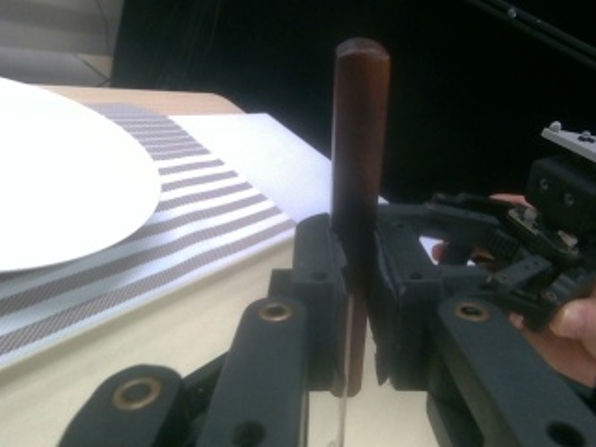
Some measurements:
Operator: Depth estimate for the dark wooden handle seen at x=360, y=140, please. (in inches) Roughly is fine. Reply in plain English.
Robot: From where the picture was taken, the dark wooden handle seen at x=360, y=140 is about 3 in away.
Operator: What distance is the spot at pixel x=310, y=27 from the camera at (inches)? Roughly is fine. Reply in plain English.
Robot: Measured from the camera, the spot at pixel x=310, y=27 is 40 in away.
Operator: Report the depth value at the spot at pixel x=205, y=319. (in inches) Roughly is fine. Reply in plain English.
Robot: The spot at pixel x=205, y=319 is at a depth of 11 in.
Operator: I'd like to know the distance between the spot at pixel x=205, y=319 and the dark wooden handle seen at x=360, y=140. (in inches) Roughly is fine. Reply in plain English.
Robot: In the real scene, the spot at pixel x=205, y=319 and the dark wooden handle seen at x=360, y=140 are separated by 9 in, point to point.
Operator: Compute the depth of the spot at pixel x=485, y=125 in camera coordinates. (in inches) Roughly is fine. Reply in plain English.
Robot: The camera is separated from the spot at pixel x=485, y=125 by 33 in.
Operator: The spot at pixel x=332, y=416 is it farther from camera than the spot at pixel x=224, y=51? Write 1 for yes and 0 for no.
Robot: 0
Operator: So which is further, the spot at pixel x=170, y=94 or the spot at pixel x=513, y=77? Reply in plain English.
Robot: Between the spot at pixel x=170, y=94 and the spot at pixel x=513, y=77, the one lying at greater depth is the spot at pixel x=513, y=77.
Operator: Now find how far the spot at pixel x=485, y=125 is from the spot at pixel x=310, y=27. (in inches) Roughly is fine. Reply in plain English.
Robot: The real-world distance between the spot at pixel x=310, y=27 and the spot at pixel x=485, y=125 is approximately 20 in.
